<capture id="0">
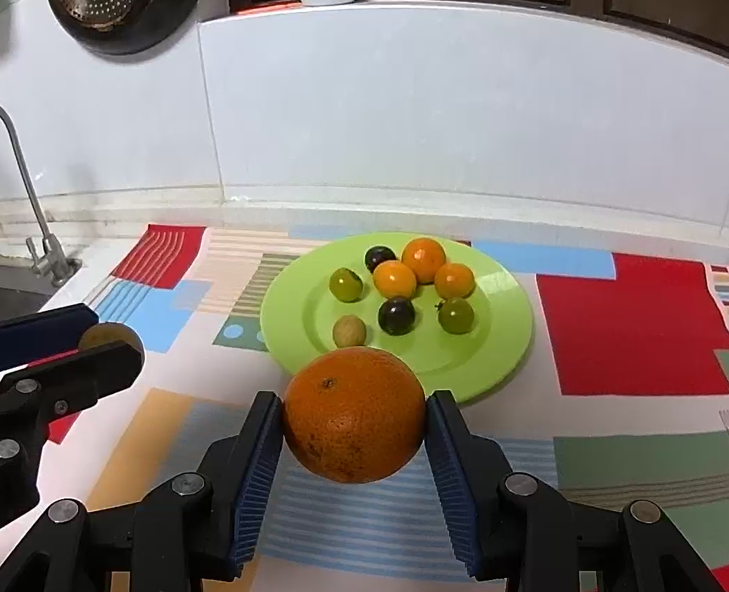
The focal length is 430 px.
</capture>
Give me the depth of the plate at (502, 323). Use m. 0.331 m
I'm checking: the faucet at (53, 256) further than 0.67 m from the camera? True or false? False
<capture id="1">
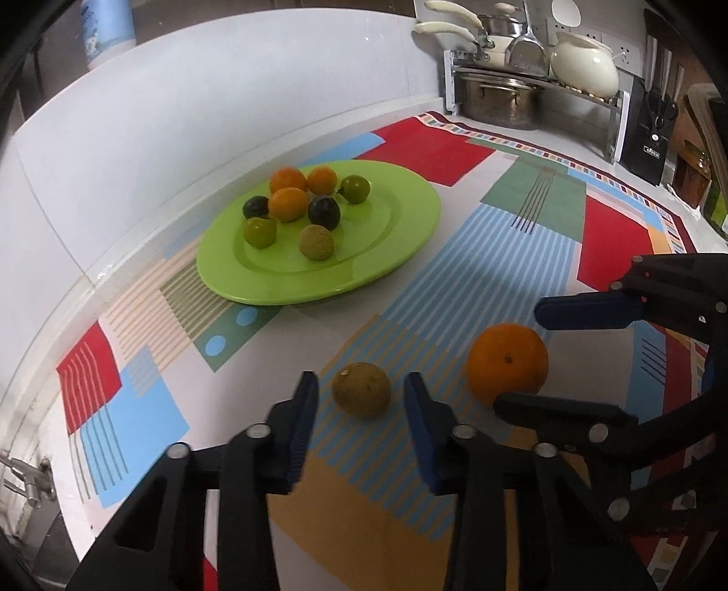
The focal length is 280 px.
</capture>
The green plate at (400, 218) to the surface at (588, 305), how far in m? 0.157 m
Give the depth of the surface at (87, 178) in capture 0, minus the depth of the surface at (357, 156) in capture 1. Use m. 0.135 m
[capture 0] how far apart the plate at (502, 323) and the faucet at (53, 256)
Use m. 0.508 m
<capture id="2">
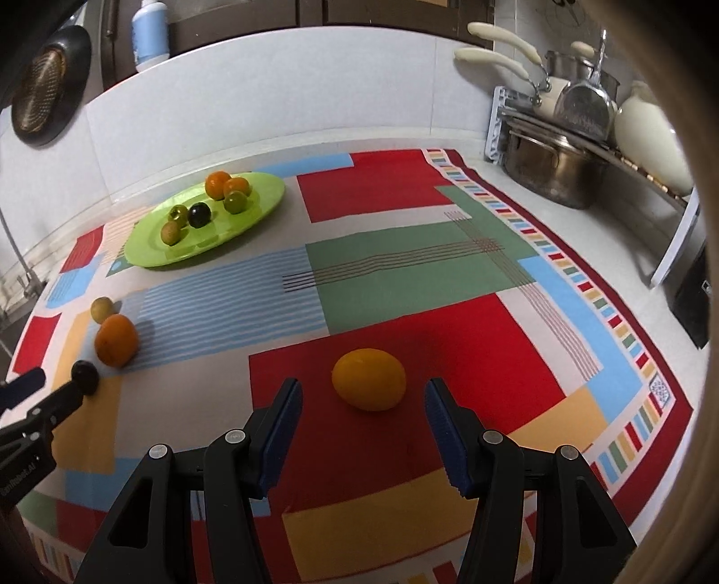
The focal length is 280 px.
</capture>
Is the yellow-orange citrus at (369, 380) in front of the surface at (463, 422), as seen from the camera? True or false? False
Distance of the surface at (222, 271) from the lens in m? 0.224 m
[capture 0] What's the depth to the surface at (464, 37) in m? 0.326 m
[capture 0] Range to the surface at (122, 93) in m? 0.398 m
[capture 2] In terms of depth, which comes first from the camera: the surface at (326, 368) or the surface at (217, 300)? The surface at (326, 368)
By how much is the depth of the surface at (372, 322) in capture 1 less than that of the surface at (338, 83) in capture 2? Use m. 0.150 m
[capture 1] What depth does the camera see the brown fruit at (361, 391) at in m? 0.120 m
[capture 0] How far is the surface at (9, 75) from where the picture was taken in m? 0.386 m
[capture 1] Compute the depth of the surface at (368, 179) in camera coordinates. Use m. 0.270 m
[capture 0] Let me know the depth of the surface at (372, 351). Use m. 0.121 m
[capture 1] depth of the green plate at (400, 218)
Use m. 0.217 m
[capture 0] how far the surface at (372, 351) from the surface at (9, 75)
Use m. 0.641 m
